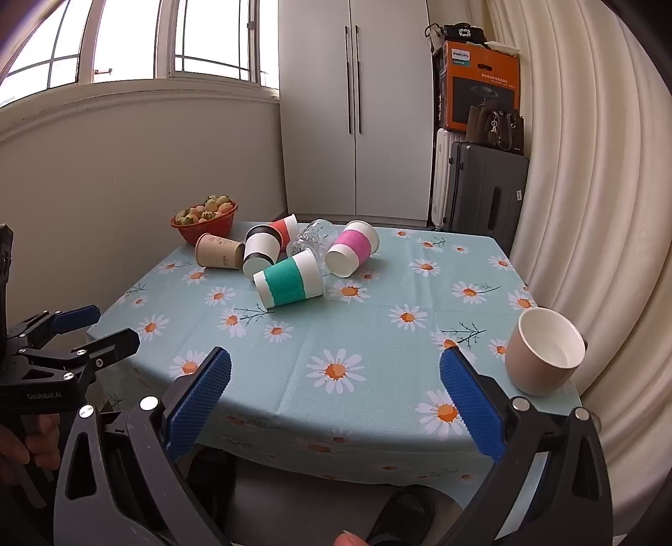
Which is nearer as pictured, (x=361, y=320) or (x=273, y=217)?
(x=361, y=320)

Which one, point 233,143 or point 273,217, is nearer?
point 233,143

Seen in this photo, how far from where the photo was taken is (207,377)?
86 millimetres

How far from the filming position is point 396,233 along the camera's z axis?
1.957ft

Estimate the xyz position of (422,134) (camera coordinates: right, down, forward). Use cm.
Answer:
(56.2, -91.2, 136.9)

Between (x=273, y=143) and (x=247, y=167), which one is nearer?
(x=247, y=167)

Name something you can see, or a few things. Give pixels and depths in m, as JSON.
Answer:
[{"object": "tipped green cup", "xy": [290, 280], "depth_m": 0.355}]

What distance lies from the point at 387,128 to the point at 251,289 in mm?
1456

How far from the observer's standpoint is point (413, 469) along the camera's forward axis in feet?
0.823

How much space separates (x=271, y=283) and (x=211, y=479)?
1.724 ft

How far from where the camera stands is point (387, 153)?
1495 mm

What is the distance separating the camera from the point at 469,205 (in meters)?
1.084

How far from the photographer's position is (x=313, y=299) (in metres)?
0.398

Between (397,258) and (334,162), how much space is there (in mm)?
1339

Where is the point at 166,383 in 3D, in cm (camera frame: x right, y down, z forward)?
(-21.6, 13.5, 26.5)

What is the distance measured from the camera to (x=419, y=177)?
5.035 feet

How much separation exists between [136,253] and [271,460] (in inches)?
29.95

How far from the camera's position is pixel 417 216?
5.526 ft
